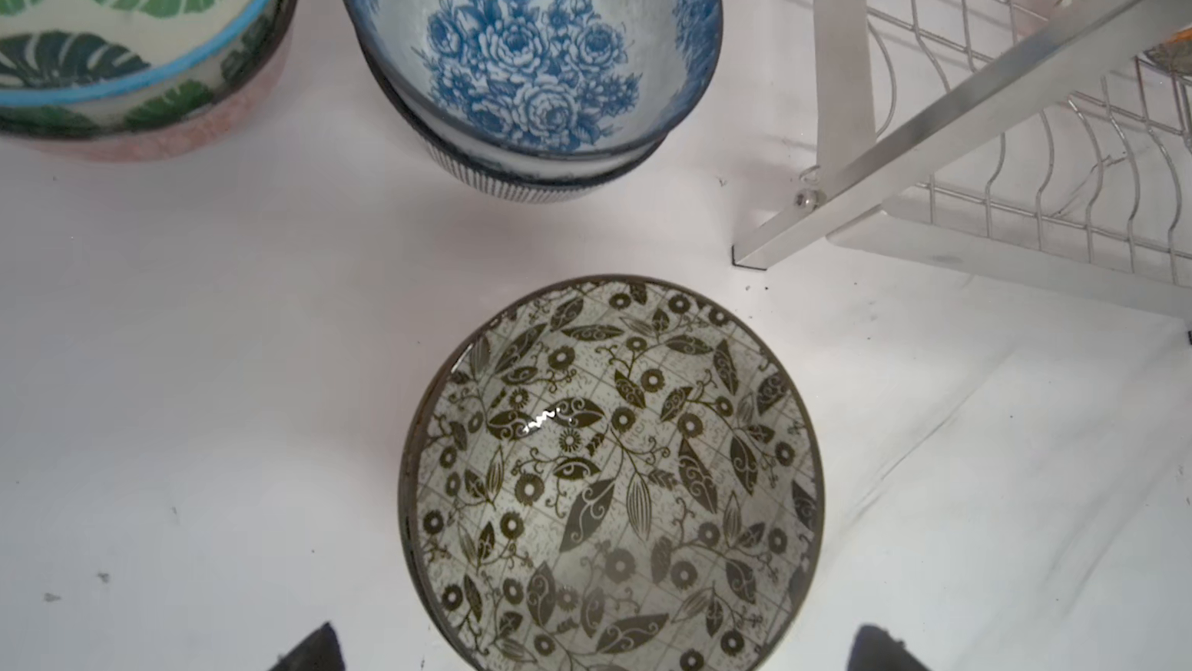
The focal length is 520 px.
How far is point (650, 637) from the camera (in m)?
0.156
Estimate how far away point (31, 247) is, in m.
0.167
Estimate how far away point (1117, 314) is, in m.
0.345
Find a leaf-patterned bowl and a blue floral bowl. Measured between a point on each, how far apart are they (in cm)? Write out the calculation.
Leaf-patterned bowl: at (614, 494), depth ≈ 18.8 cm
Blue floral bowl: at (541, 33), depth ≈ 20.3 cm
Difference in the image plane ≈ 16.8 cm
Depth difference = 20.3 − 18.8 = 1.5 cm
Distance = √(difference in the image plane² + depth difference²) = √(16.8² + 1.5²) = 16.9 cm
